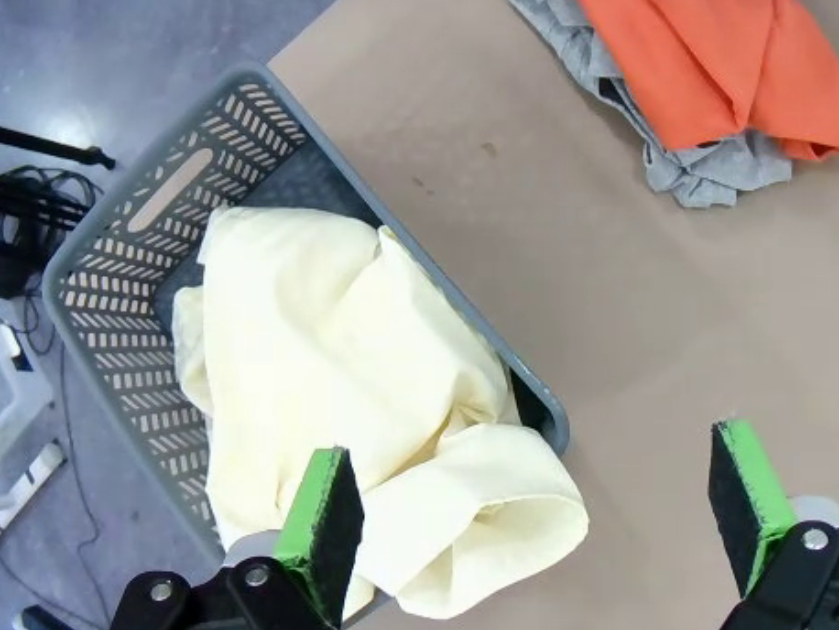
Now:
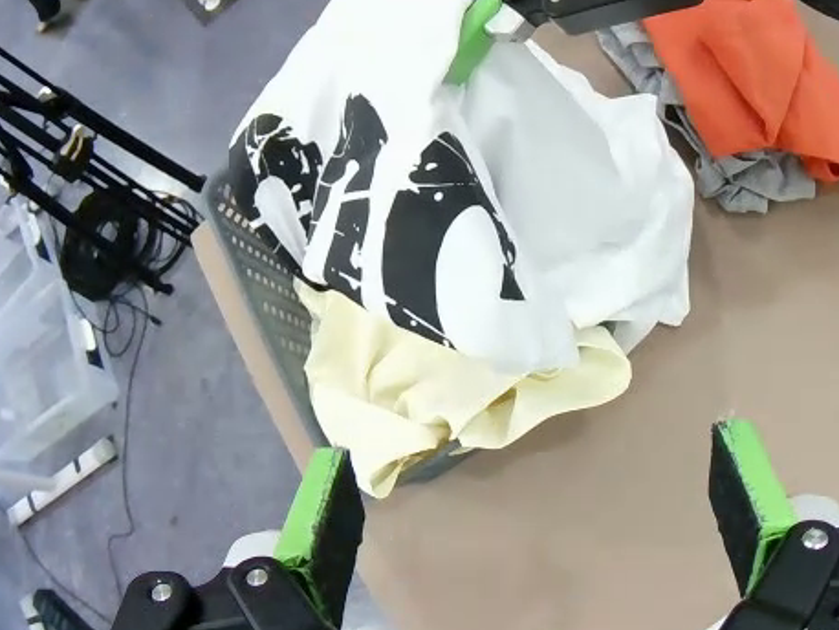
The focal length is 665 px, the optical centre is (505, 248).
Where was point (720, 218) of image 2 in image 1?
[678, 214]
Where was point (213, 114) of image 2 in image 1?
[95, 74]
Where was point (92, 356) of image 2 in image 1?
[18, 361]
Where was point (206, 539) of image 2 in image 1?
[170, 531]
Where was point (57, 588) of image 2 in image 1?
[42, 603]
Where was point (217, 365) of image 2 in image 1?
hidden
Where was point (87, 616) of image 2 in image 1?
[76, 625]
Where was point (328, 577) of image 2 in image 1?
on the gripper
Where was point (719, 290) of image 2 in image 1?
[683, 307]
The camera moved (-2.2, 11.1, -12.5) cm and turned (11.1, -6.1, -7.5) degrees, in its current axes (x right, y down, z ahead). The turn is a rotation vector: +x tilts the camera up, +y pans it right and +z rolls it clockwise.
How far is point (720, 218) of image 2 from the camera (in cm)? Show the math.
In image 1: (678, 214)
Lens distortion: too large to triangulate
Depth by eye: about 57.2 cm
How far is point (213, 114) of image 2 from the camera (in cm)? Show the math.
In image 1: (95, 74)
Lens distortion: too large to triangulate
Depth by eye: about 185.6 cm
